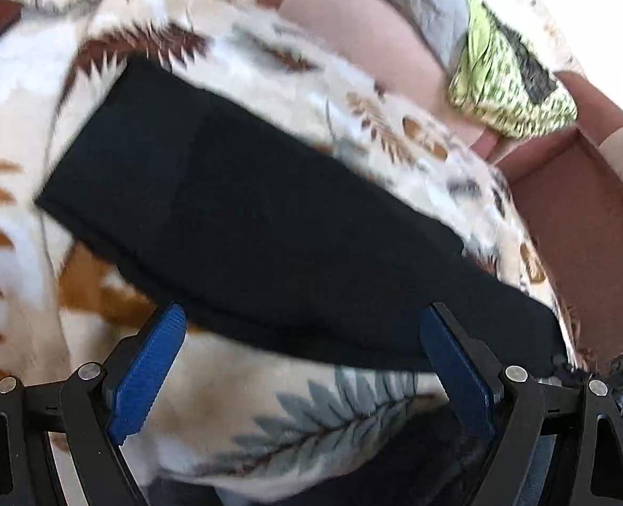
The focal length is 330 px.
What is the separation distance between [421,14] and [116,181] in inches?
29.65

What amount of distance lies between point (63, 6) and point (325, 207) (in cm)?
28.6

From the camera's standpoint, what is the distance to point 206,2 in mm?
311

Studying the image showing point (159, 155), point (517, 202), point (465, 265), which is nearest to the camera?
point (159, 155)

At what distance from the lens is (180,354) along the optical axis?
126 mm

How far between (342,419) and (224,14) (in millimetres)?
462

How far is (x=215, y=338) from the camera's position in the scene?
0.139m

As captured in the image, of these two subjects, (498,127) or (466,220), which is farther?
(498,127)

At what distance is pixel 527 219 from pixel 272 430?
99.0 cm

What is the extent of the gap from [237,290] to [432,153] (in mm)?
507

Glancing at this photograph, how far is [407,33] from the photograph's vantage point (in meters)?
0.602

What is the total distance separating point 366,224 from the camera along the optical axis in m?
0.205

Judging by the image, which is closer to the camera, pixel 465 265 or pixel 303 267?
pixel 303 267

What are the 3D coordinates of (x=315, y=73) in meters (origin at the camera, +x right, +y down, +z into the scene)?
(0.007, -0.236, 0.384)

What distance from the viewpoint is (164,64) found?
208 mm

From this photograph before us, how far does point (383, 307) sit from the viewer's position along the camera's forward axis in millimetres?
190

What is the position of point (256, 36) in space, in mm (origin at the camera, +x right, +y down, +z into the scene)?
(-70, -280, 352)

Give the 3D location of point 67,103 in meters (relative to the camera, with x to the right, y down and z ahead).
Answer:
(-0.122, -0.071, 0.116)

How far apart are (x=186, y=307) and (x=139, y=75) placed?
128mm

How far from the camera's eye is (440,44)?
610 millimetres

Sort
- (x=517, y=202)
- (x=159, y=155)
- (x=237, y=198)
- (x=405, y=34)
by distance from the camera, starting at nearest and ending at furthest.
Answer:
(x=159, y=155) → (x=237, y=198) → (x=405, y=34) → (x=517, y=202)

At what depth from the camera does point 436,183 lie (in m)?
0.445

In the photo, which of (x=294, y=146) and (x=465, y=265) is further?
(x=465, y=265)
